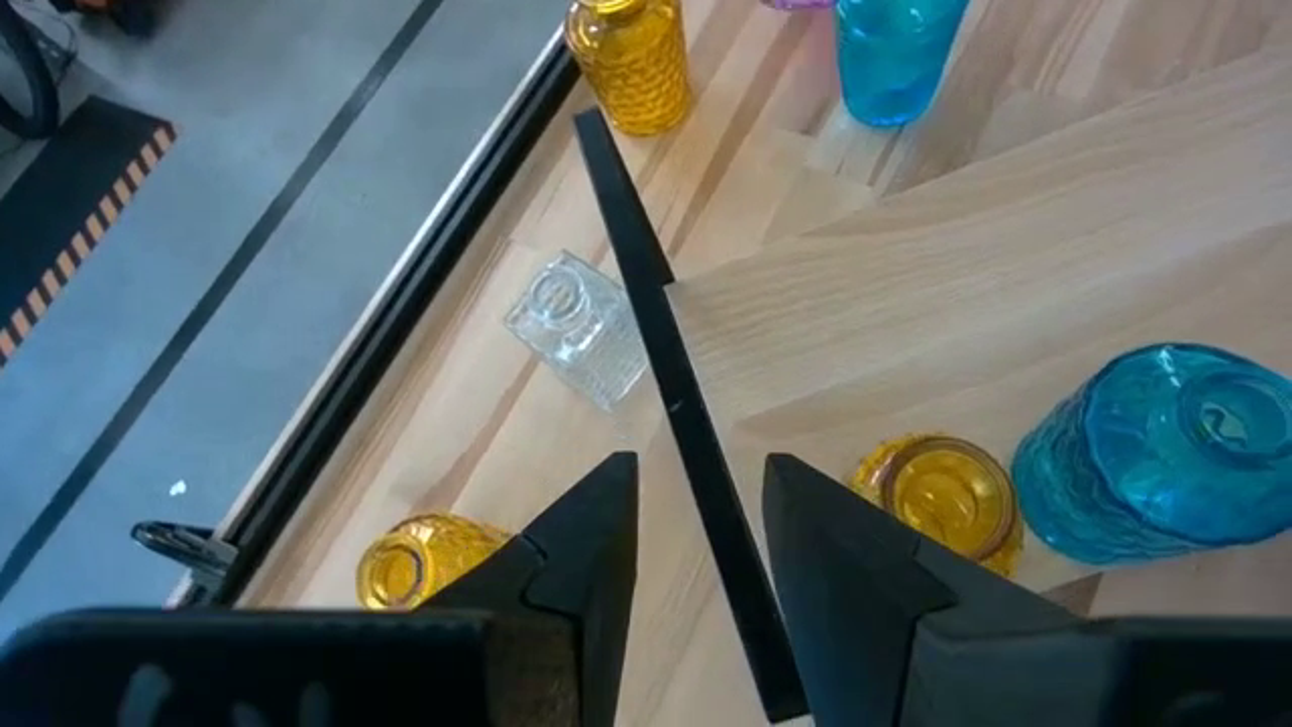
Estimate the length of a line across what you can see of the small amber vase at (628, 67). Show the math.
True size ≈ 6.6 cm
Edges: (580, 67), (685, 67)
Size in pixels = 685 − 580 = 105 px
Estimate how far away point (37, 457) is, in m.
1.61
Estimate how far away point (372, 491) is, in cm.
40.0
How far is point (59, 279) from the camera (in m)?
1.82
